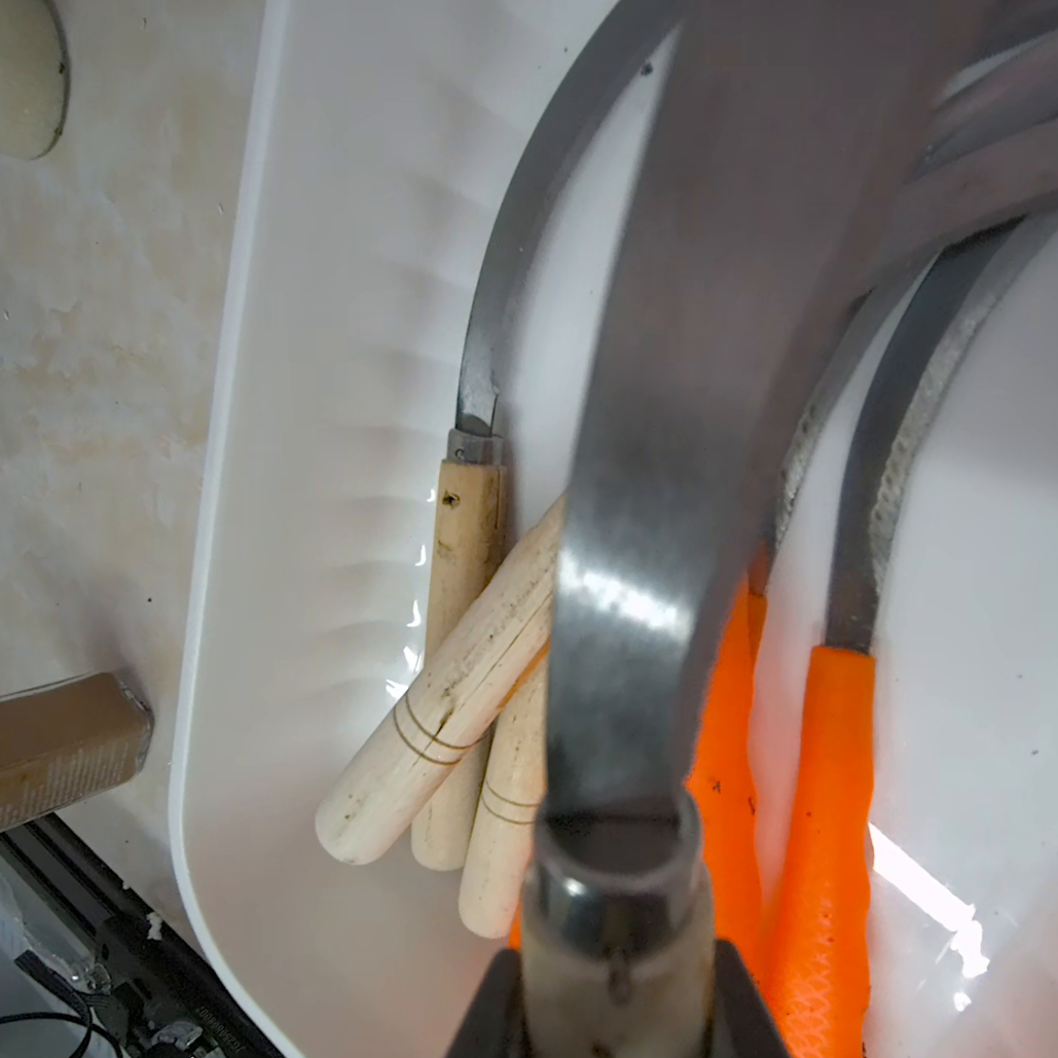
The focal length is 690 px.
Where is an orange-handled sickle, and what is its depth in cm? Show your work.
Position in the image: (818, 944)
Edges: (775, 911), (866, 914)
Size in the image = sqrt((866 - 775)**2 + (914 - 911)**2) = 91 px
True size ~ 2.4 cm
Distance = focal length * true size / size in the image = 690 * 2.4 / 91 = 18.2 cm
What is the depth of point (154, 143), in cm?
28.1
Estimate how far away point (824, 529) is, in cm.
17.7
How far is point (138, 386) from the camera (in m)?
0.31
